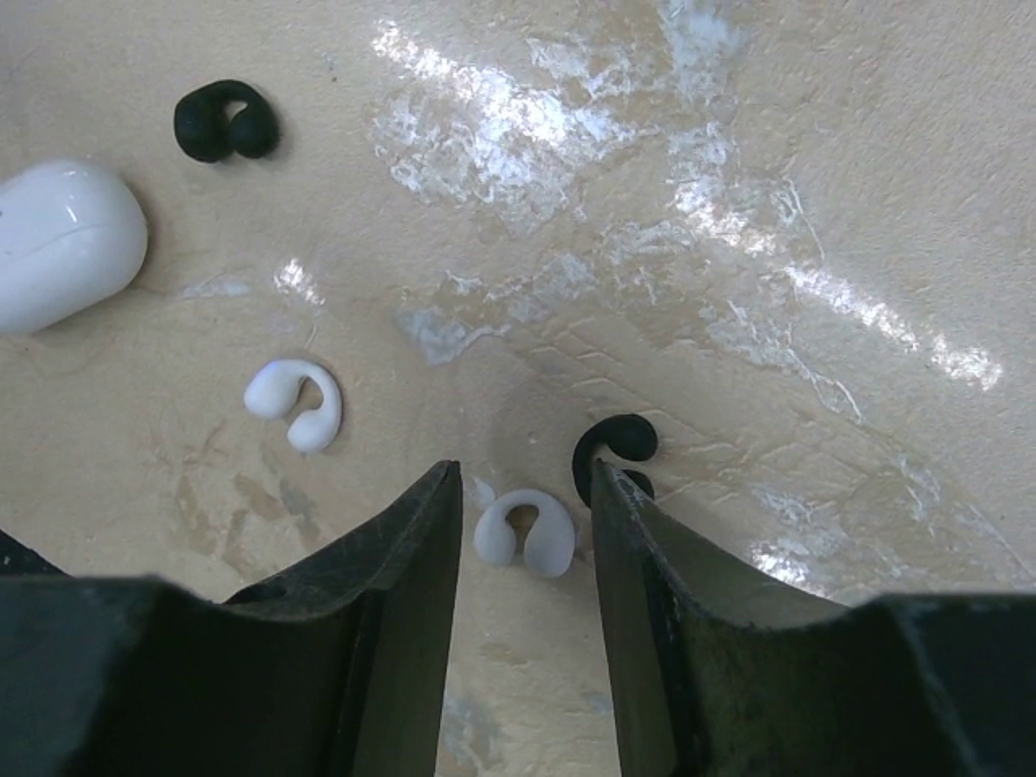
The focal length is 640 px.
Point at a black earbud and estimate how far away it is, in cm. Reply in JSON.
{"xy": [211, 136], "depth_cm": 17.2}
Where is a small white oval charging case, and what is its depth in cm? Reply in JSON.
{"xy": [73, 227], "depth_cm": 17.3}
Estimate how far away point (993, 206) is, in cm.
14.6
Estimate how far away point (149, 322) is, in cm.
19.6
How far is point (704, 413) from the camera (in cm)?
16.6
